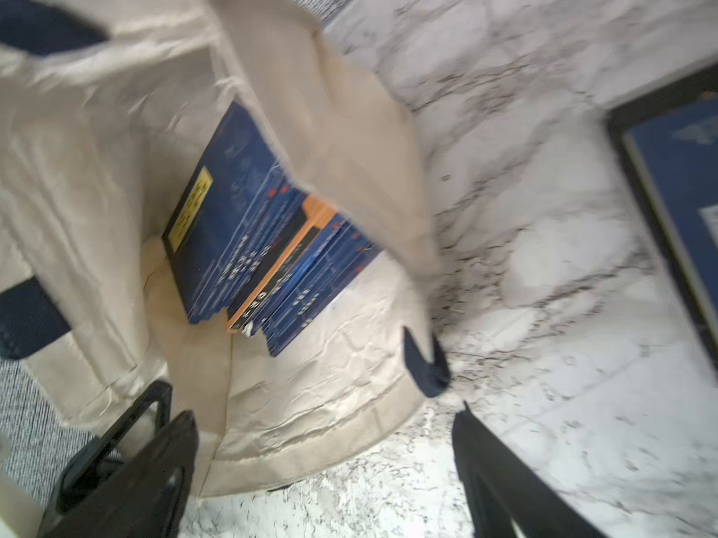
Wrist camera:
Could you estimate how far the spot at [2, 133] is from the camera? Reply in plain English. The camera is 14.5 centimetres from the spot at [2, 133].
In this picture, how far from the camera is the spot at [637, 411]? Reply in plain English. 18.7 centimetres or so.
Tell me the distance from the camera to the spot at [518, 183]. Reply in plain English. Depth: 24.2 centimetres.
So how far away from us is the spot at [211, 349] in this picture? Reply in plain English. 32.3 centimetres or so.
In terms of distance to the camera, which is greater: the spot at [475, 136] or the spot at [657, 495]? Reply in plain English. The spot at [475, 136] sits farther back.
Could you tell me how far apart the spot at [366, 330] and the spot at [2, 133] really are? Reply in plain English. 26.7 centimetres
